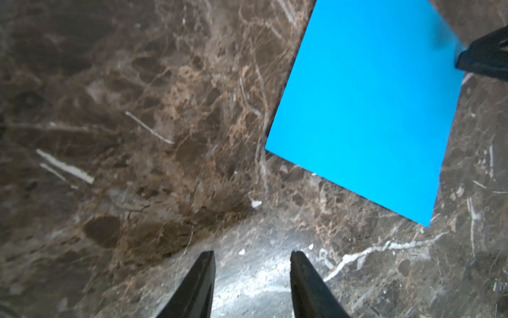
Measure the sideways offset of the blue paper at column 362, row 125 from the jaws. (in millimeters) -> 94 mm to the right
From the fingertips, how far forward (along the gripper axis) is the blue paper at column 362, row 125? (in millimeters) -> Around 83 mm
tell me up or down in the wrist image to point at the blue paper at column 362, row 125 -> Up
